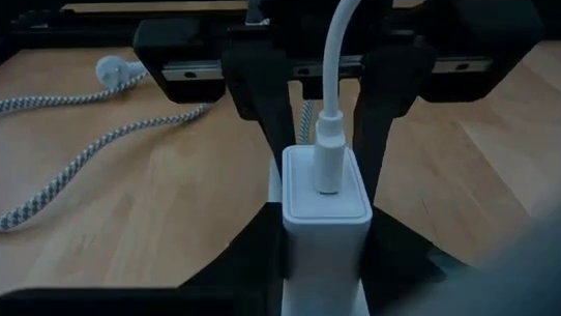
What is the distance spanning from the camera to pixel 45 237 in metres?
0.21

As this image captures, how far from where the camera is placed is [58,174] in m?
0.24

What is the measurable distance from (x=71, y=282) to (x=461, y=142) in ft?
1.00

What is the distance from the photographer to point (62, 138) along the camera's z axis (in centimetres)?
29.1

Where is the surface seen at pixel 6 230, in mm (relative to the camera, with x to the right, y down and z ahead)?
(-175, 46, 214)

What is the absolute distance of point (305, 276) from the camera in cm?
10.1

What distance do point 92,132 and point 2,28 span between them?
275 mm

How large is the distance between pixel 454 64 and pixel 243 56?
0.344 feet

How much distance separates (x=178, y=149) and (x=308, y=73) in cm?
14.5

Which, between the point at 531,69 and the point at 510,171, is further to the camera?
the point at 531,69

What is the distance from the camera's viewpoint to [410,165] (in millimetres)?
265

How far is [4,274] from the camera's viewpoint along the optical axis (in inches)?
7.53

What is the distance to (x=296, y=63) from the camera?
17.3 centimetres

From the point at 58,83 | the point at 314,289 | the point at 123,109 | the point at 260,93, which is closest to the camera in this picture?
the point at 314,289

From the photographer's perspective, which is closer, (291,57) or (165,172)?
(291,57)

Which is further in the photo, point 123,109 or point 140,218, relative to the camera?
point 123,109

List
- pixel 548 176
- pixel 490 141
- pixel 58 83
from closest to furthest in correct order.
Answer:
pixel 548 176, pixel 490 141, pixel 58 83

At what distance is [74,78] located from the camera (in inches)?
14.95

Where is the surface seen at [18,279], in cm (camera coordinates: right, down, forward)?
(-14.7, 6.8, 18.8)

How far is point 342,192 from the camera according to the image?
9.8 centimetres

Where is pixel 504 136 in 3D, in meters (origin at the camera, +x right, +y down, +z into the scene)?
(0.202, -0.020, 0.296)

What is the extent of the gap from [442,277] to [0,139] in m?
0.36

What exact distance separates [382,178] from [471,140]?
0.10m
